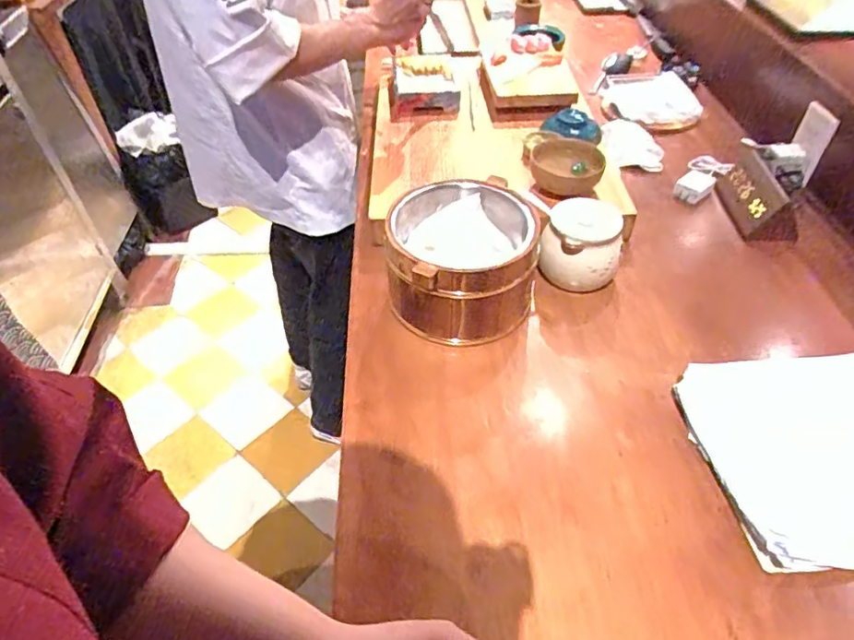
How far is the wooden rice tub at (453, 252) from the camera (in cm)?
76.1
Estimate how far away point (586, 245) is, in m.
0.76
